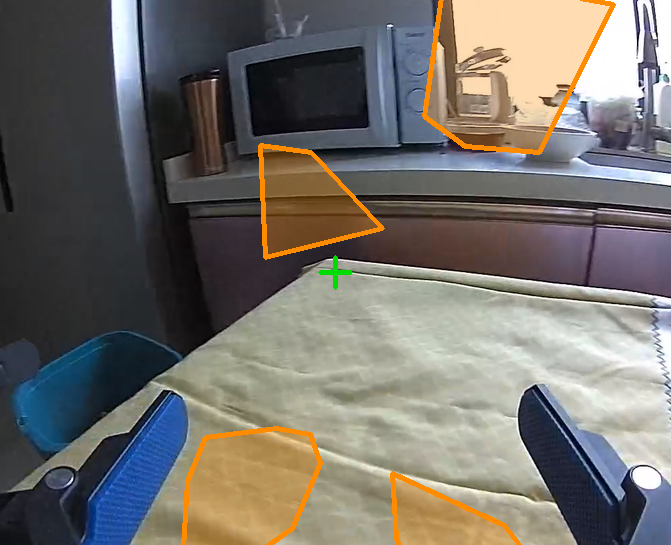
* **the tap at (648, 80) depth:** 755 mm
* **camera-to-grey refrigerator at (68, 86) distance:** 598 mm
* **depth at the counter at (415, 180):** 594 mm
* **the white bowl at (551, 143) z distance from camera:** 616 mm
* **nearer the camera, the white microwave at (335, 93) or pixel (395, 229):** pixel (395, 229)
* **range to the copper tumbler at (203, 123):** 705 mm
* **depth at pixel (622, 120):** 801 mm
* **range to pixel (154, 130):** 686 mm
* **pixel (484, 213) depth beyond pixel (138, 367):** 105 mm
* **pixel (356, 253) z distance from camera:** 670 mm
